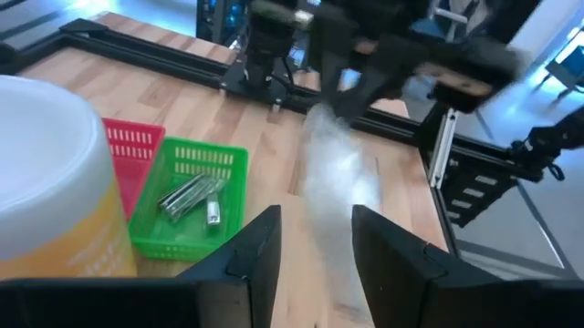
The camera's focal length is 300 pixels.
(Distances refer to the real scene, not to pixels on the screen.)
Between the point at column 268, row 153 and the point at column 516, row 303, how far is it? ~18.0 inches
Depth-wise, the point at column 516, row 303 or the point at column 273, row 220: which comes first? I'd say the point at column 516, row 303.
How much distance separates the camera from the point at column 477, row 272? Its depth is about 2.4 inches.
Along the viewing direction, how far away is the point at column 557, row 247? It's 69.4 inches away.
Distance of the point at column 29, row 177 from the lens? Roughly 4.7 inches.
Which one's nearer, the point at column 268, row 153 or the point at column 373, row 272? The point at column 373, row 272 sits closer.
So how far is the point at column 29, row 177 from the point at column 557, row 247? Around 94.8 inches, point to point.
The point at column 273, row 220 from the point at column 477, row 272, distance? They're about 2.1 inches apart.
